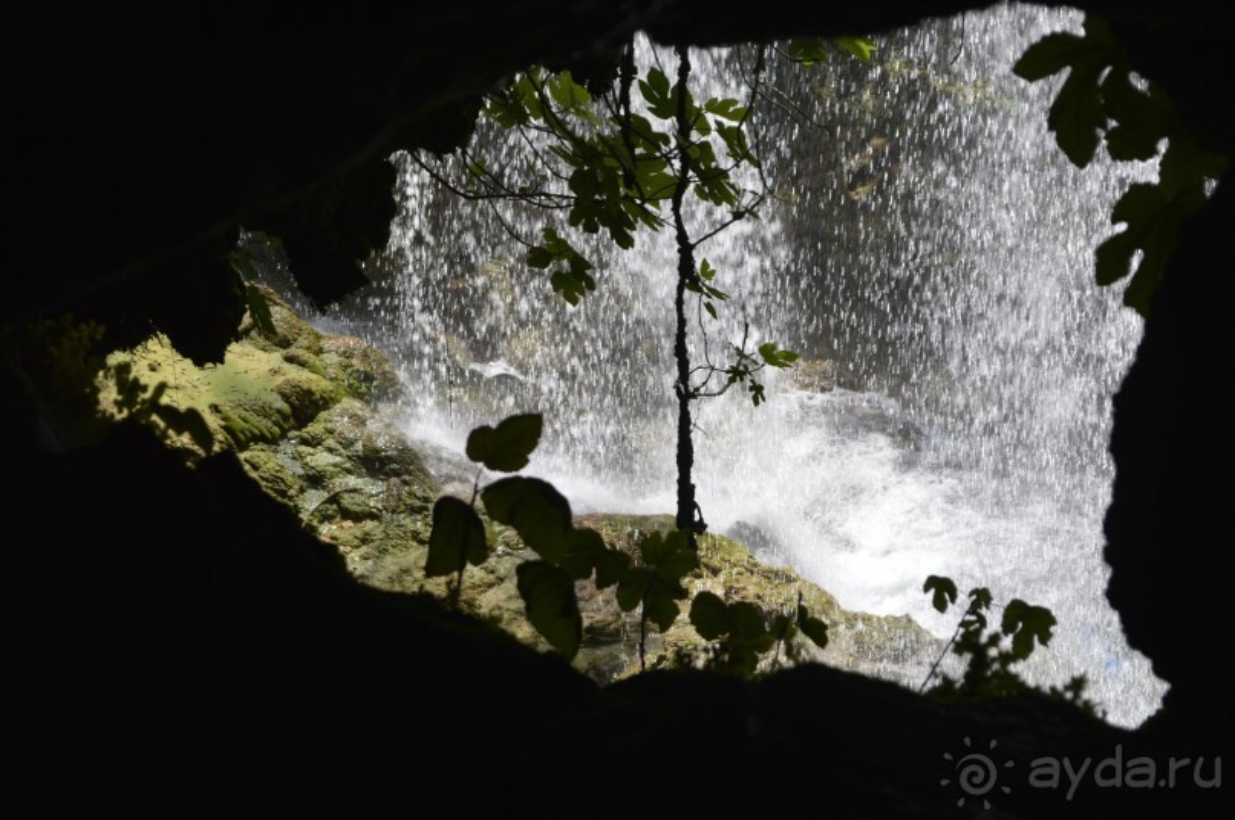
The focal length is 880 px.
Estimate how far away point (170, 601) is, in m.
1.93
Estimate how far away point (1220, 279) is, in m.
2.15
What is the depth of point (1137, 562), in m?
2.35
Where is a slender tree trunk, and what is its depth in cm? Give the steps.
Location: (681, 326)
Edge pixels: (681, 46), (695, 546)
Size in the image = √((695 − 681)² + (546 − 46)²) = 500 px
Actual size ≈ 212.4 cm
Distance = focal length × actual size ÷ size in the image = 880 × 212.4 ÷ 500 = 373.8 cm
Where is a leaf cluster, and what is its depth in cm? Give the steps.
Location: (1124, 138)
Edge pixels: (1075, 34), (1148, 312)
Size in the image = √((1148 − 1075)² + (312 − 34)²) = 287 px
Actual size ≈ 75.3 cm
Distance = focal length × actual size ÷ size in the image = 880 × 75.3 ÷ 287 = 230.9 cm
